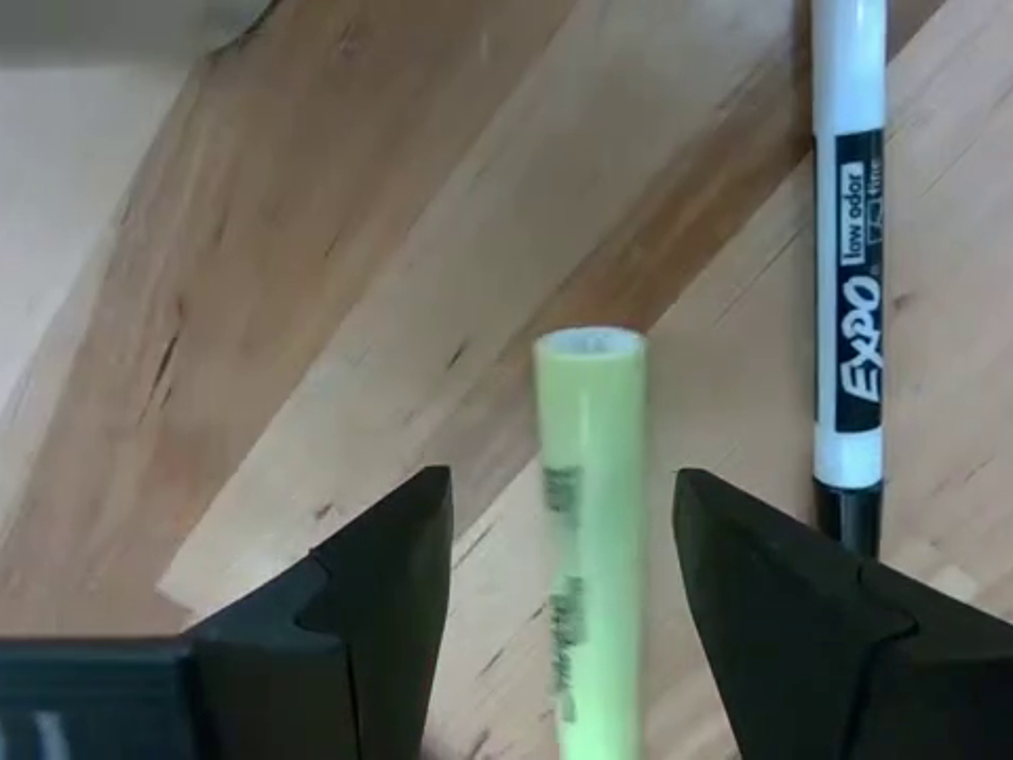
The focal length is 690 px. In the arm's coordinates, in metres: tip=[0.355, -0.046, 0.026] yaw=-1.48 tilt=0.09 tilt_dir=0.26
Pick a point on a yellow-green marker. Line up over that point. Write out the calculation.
Yellow-green marker: at (591, 526)
Where the gripper would land: (573, 486)
Offset right in the image ≈ 0.003 m
Offset up in the image ≈ -0.008 m
Image right, in the arm's axes = (cos(yaw), sin(yaw)) = (cos(-1.48), sin(-1.48)) = (0.091, -0.996)
Image up, in the arm's axes = (-sin(yaw), cos(yaw)) = (0.996, 0.091)
Move = offset right × image right + offset up × image up = 0.003 × (0.091, -0.996) + (-0.008) × (0.996, 0.091) = (-0.008, -0.004) m
Target = tip + move = (0.355, -0.046) + (-0.008, -0.004) = (0.347, -0.050) m
Length of the move = √((-0.008)² + (-0.004)²) = 0.009 m
Lined up before the move (within 0.02 m)? 0.009 < 0.02, so yes
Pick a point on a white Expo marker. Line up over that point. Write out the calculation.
White Expo marker: at (847, 252)
Where the gripper would land: (573, 486)
Offset right in the image ≈ 0.043 m
Offset up in the image ≈ 0.039 m
Image right, in the arm's axes = (cos(yaw), sin(yaw)) = (cos(-1.48), sin(-1.48)) = (0.091, -0.996)
Image up, in the arm's axes = (-sin(yaw), cos(yaw)) = (0.996, 0.091)
Move = offset right × image right + offset up × image up = 0.043 × (0.091, -0.996) + 0.039 × (0.996, 0.091) = (0.043, -0.039) m
Target = tip + move = (0.355, -0.046) + (0.043, -0.039) = (0.398, -0.085) m
Length of the move = √(0.043² + (-0.039)²) = 0.058 m
Lined up before the move (within 0.02 m)? 0.058 ≥ 0.02, so no
